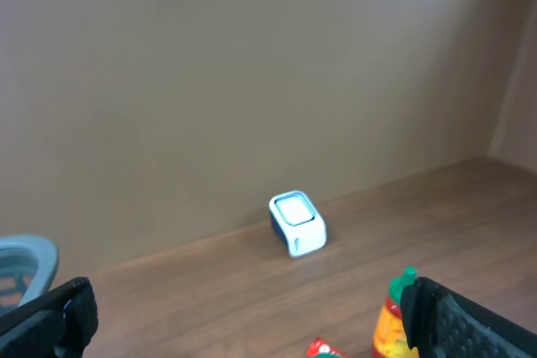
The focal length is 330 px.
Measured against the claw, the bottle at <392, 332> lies right.
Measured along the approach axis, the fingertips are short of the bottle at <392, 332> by 21.6 cm.
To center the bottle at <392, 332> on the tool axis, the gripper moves 17.8 cm to the right and 28.7 cm down.
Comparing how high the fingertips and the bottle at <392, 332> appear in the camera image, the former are higher.
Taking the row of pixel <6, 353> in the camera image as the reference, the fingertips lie above it.
